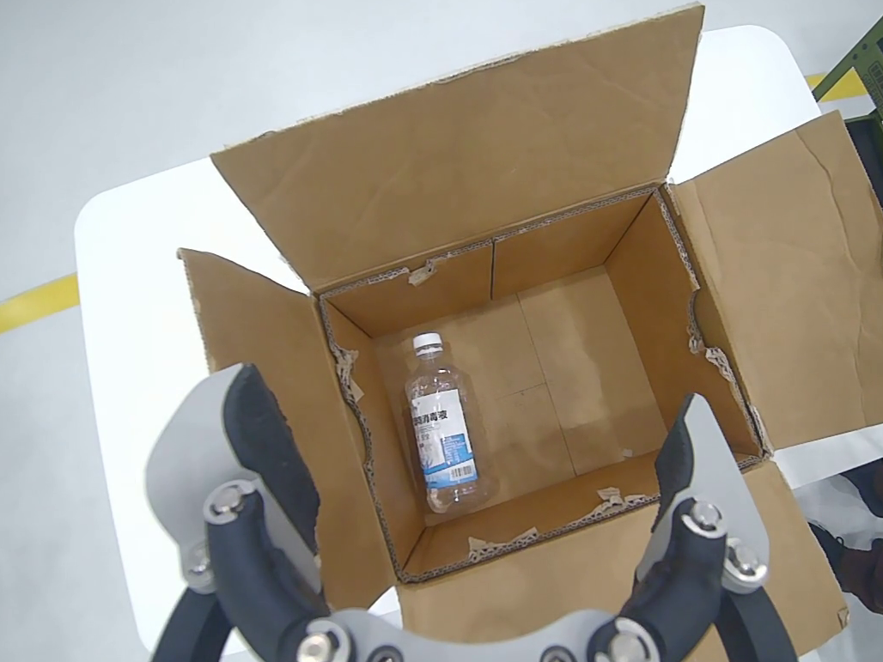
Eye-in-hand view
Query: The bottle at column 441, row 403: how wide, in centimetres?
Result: Looks like 6.1cm.
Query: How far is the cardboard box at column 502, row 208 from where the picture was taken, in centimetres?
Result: That's 30.8cm.
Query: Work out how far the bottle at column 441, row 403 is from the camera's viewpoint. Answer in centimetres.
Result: It's 40.1cm away.
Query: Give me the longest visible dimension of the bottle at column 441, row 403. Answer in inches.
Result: 7.1in, roughly.
